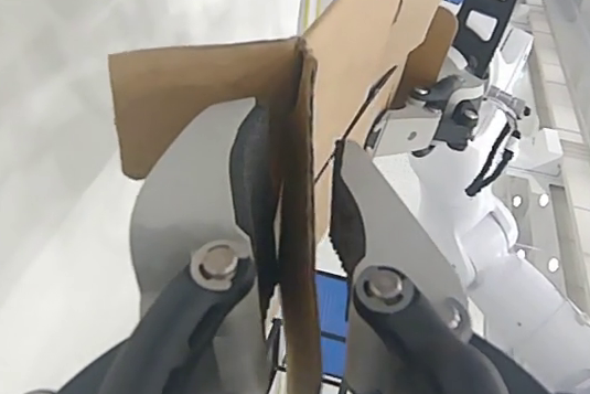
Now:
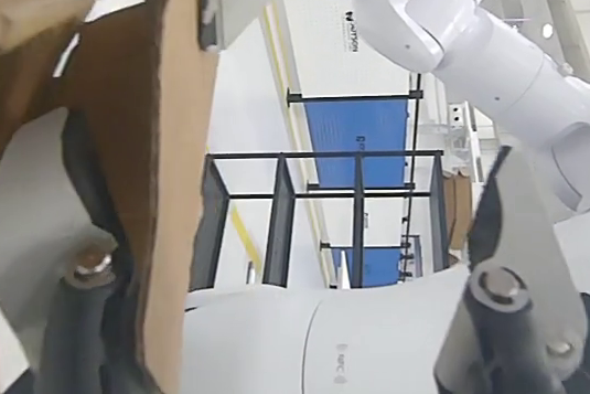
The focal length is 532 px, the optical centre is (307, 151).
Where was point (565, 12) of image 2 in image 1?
[573, 251]
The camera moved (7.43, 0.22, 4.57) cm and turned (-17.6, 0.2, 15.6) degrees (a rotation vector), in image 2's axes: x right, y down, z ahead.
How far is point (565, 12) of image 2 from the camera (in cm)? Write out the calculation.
Same point in image 1: (573, 251)
Lens distortion: small
Without the rotation = (573, 251) rotated by (17.6, -0.2, -15.6) degrees = (568, 12)
Shift in x = 568 − 565 = 3 px, too small to triangulate
Depth ≈ 550.1 cm
